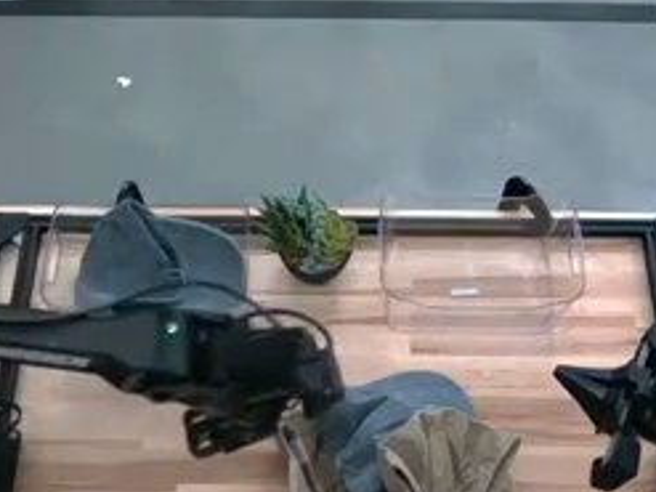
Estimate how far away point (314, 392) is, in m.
0.843
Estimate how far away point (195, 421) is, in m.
0.896
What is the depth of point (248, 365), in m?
0.748
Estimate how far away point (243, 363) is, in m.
0.743
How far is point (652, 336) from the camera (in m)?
0.899
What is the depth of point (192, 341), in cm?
73.3
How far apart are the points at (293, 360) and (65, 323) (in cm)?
19.4
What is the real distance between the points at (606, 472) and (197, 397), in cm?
40.9
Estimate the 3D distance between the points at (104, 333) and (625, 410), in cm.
52.6
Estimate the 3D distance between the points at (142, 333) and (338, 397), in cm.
21.8
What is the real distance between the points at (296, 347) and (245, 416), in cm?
11.2
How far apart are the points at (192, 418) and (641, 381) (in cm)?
47.1
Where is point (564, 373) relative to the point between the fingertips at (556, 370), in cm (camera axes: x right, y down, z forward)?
0.6, 0.3, -0.9
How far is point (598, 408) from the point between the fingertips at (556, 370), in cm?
5.9
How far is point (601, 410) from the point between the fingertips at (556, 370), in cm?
6.2
